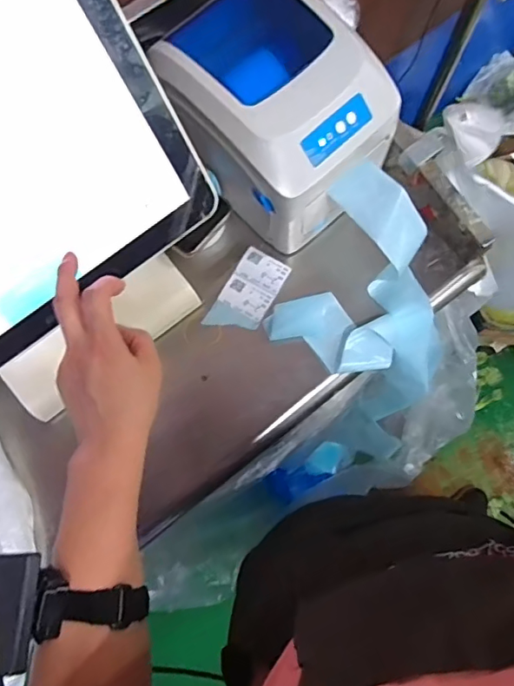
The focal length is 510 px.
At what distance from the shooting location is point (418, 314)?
61.0 cm

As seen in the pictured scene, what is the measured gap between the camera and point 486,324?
3.470 feet

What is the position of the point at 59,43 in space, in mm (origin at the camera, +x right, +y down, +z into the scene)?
(-140, -213, 379)

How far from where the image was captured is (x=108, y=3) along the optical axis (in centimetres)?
37.6

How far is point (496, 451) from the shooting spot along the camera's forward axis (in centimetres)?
131.0

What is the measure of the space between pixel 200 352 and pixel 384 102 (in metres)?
0.369

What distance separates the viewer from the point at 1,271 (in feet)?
1.418

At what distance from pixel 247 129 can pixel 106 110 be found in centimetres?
13.5

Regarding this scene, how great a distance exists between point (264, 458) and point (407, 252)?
11.74 inches

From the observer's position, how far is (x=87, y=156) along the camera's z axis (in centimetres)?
42.3

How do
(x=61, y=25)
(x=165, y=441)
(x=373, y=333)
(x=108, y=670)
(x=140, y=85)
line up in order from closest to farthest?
1. (x=108, y=670)
2. (x=61, y=25)
3. (x=140, y=85)
4. (x=373, y=333)
5. (x=165, y=441)

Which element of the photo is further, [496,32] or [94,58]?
[496,32]

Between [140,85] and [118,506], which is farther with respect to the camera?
[140,85]

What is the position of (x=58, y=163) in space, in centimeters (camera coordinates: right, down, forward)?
(-15.6, -14.1, 41.7)

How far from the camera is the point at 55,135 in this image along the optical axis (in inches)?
16.04

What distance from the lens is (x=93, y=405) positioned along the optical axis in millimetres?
383

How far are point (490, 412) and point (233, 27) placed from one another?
113.1 centimetres

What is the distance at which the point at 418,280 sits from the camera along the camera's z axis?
2.015 ft

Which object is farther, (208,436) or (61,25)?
(208,436)

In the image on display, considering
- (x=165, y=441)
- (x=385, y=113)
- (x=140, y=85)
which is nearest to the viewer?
(x=140, y=85)

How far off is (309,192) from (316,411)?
268mm

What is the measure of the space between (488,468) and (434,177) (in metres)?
0.983

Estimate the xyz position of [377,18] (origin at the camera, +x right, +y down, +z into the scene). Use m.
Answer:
(0.215, -0.576, 0.920)
